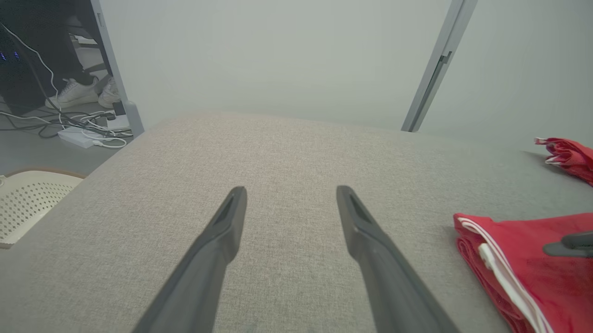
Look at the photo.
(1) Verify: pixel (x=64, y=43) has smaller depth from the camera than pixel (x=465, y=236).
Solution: no
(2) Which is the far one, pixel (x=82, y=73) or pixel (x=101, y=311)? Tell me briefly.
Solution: Pixel (x=82, y=73) is further away.
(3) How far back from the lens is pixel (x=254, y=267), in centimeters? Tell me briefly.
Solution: Pixel (x=254, y=267) sits about 20.7 cm away.
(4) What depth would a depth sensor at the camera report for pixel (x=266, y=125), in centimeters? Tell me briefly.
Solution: Looks like 45.1 cm.
